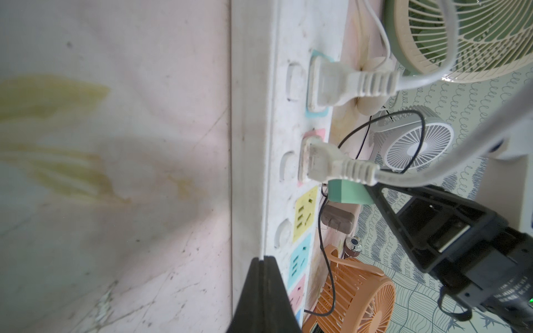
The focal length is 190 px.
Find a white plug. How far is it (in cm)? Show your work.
Location: (324, 164)
Edges: (300, 158), (369, 161)
Apparent size = √((369 - 300)² + (161 - 158)²) = 69 px
True size ≈ 3.5 cm
Depth = focal length × true size / apparent size = 190 × 3.5 / 69 = 9.6 cm
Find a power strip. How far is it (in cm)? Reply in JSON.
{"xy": [282, 31], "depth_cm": 7.5}
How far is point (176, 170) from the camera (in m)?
0.083
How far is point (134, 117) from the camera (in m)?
0.067
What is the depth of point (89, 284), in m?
0.068
